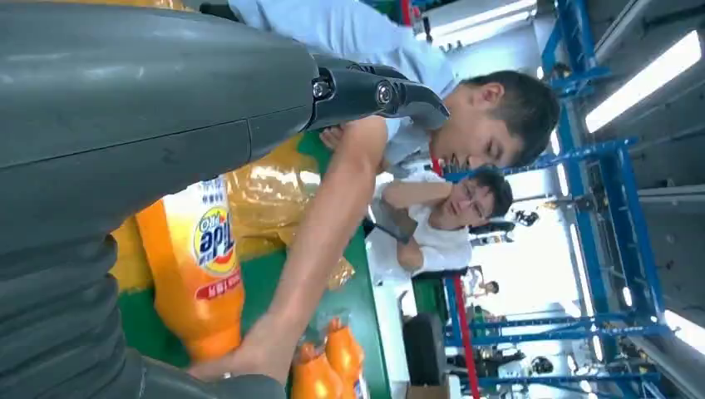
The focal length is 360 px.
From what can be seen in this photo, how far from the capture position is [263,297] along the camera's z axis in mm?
521

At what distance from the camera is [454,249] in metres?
1.355

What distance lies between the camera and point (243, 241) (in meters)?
0.500

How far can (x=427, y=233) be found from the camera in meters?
1.345
